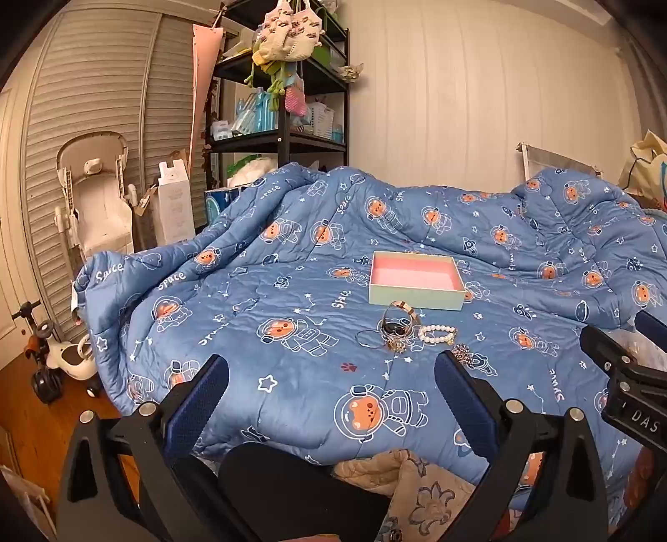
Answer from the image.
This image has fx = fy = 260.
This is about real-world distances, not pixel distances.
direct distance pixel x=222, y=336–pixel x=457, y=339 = 39.7cm.
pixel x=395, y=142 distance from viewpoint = 145.3cm.
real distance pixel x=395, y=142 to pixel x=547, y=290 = 134.8cm.
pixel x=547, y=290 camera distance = 47.8cm.
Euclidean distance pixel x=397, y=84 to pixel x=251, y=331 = 170.4cm.
